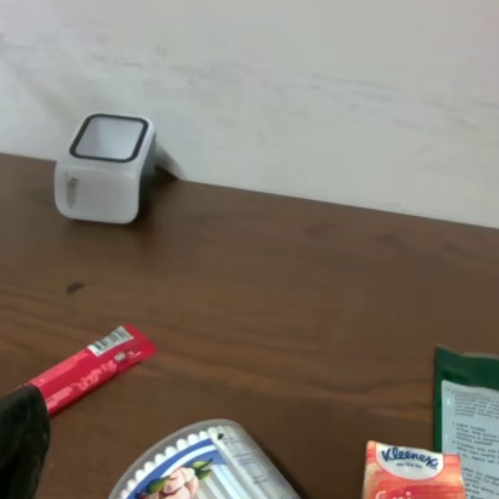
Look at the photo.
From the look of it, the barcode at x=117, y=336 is 33.8 centimetres from the camera.
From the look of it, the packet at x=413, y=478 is 23.8 centimetres from the camera.
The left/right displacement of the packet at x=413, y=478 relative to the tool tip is 7.2 centimetres to the right.
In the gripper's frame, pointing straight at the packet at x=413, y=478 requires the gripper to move down.
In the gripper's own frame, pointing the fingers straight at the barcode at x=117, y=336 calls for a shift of 11.5 centimetres to the left and 12.4 centimetres down.
